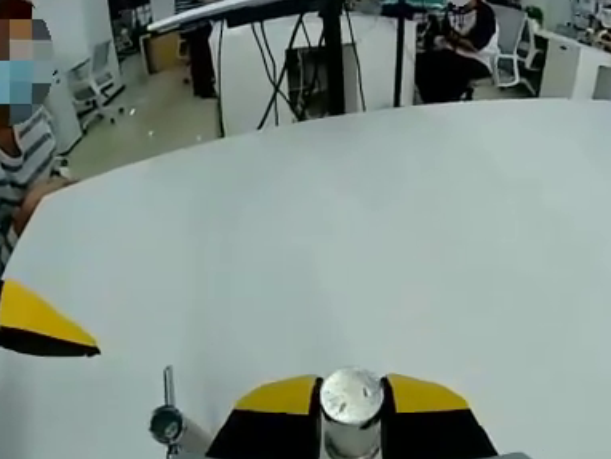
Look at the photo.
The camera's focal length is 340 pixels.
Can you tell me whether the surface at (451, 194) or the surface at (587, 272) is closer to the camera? That would be the surface at (587, 272).
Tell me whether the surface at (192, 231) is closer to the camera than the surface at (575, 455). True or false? False
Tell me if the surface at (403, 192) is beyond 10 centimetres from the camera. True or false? True
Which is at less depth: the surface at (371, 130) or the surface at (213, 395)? The surface at (213, 395).
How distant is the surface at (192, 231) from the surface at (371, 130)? I get 23.9 centimetres.
